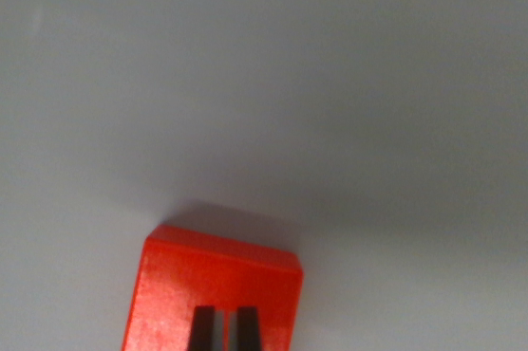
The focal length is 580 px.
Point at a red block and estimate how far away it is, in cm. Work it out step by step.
Position in the image: (191, 269)
Opposite edges: (136, 286), (294, 319)
Span in pixels = sqrt((294 - 136)^2 + (319 - 286)^2) = 161 px
True span ≈ 4.4 cm
Depth = focal length * true span / span in pixels = 580 * 4.4 / 161 = 15.9 cm
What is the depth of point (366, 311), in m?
0.176
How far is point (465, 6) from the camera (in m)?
0.172
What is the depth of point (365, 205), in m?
0.175
